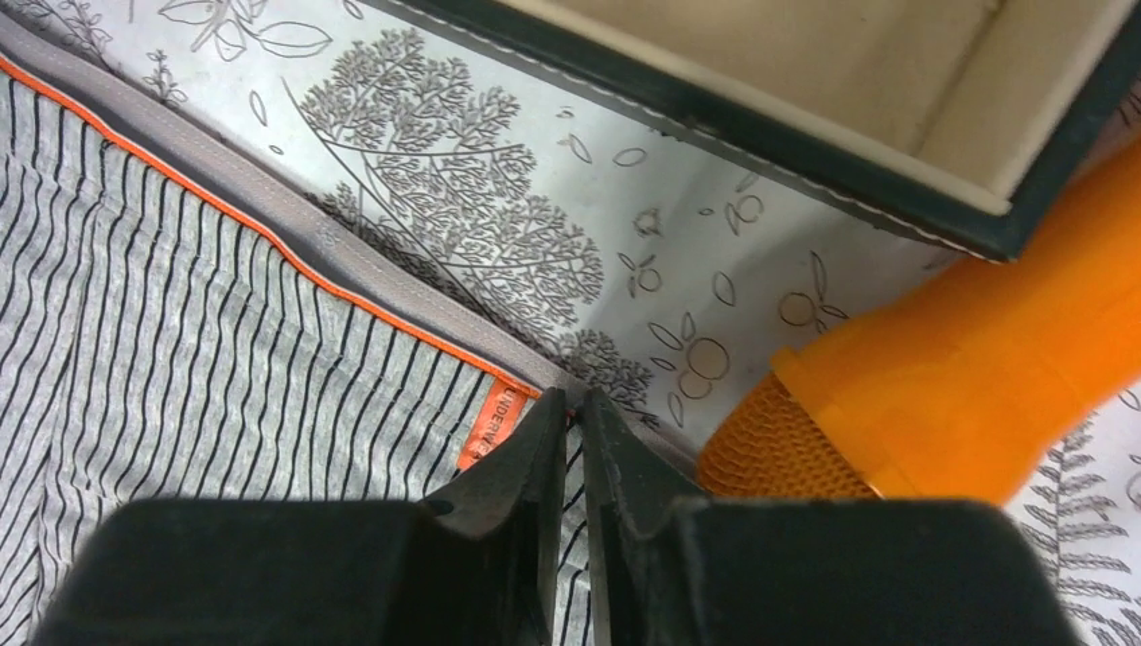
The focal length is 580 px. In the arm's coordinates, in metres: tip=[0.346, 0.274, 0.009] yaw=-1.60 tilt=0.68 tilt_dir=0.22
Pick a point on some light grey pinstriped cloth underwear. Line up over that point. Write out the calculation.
Light grey pinstriped cloth underwear: pixel (203, 380)
Where the gripper would land: (574, 398)
Offset right in the picture ≈ -0.114 m
Offset up in the picture ≈ -0.001 m
Picture right, in the arm's axes = (cos(yaw), sin(yaw)) = (cos(-1.60), sin(-1.60)) = (-0.029, -1.000)
Picture up, in the arm's axes = (-sin(yaw), cos(yaw)) = (1.000, -0.029)
Move = offset right · picture right + offset up · picture up = -0.114 · (-0.029, -1.000) + (-0.001) · (1.000, -0.029) = (0.002, 0.114) m
New position = tip + move = (0.346, 0.274) + (0.002, 0.114) = (0.348, 0.388) m
Length of the move = √(0.002² + 0.114²) = 0.114 m
Lined up before moving (within 0.02 m)? 0.114 ≥ 0.02, so no
